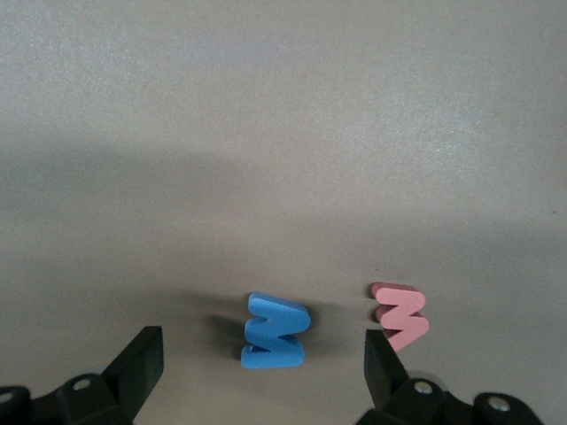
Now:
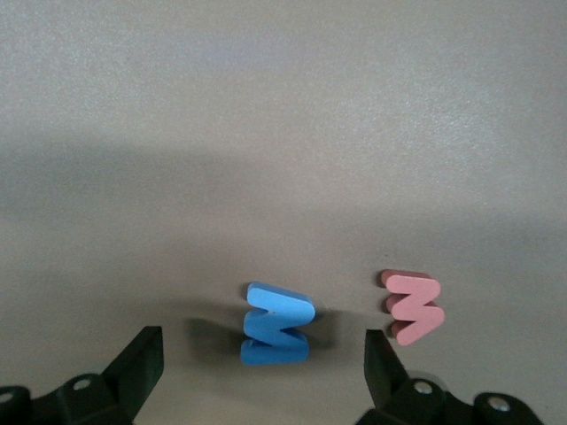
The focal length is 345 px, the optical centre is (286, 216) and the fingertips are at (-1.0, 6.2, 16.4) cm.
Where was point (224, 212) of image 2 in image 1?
[222, 219]
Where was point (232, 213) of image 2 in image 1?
[230, 220]
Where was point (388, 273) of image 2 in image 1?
[378, 285]
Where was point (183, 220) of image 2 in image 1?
[181, 224]
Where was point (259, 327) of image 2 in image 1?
[258, 334]
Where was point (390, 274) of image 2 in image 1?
[379, 287]
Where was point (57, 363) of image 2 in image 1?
[56, 361]
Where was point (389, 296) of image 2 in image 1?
[378, 306]
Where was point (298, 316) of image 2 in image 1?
[294, 324]
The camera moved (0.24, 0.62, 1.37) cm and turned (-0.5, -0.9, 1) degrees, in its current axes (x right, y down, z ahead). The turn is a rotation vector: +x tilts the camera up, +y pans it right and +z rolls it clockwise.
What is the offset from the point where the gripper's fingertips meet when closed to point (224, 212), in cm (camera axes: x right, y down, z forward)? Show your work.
Match in image 1: (222, 219)
Lens distortion: small
Without the rotation = (222, 219) rotated by (0.5, 0.9, -1) degrees = (228, 217)
Parallax in y = 217 − 212 = 5 px, too small to triangulate
Depth ≈ 15.2 cm
Right of the camera = (x − centre x) × depth / focal length = (224 − 286) × 15.2 / 345 = -2.7 cm
Down from the camera = (y − centre y) × depth / focal length = (212 − 216) × 15.2 / 345 = -0.2 cm
From the fingertips = (right, down, depth) − fingertips = (-2.7, -0.2, 15.2) − (-1.0, 6.2, 16.4) = (-1.7, -6.4, -1.2) cm
Between the fingers? no
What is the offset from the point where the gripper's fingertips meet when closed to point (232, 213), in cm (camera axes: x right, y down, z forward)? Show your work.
Match in image 1: (230, 220)
Lens distortion: small
Without the rotation = (230, 220) rotated by (0.5, 0.9, -1) degrees = (236, 218)
Parallax in y = 218 − 213 = 5 px, too small to triangulate
Depth ≈ 15.2 cm
Right of the camera = (x − centre x) × depth / focal length = (232 − 286) × 15.2 / 345 = -2.4 cm
Down from the camera = (y − centre y) × depth / focal length = (213 − 216) × 15.2 / 345 = -0.1 cm
From the fingertips = (right, down, depth) − fingertips = (-2.4, -0.1, 15.2) − (-1.0, 6.2, 16.4) = (-1.4, -6.3, -1.2) cm
Between the fingers? no
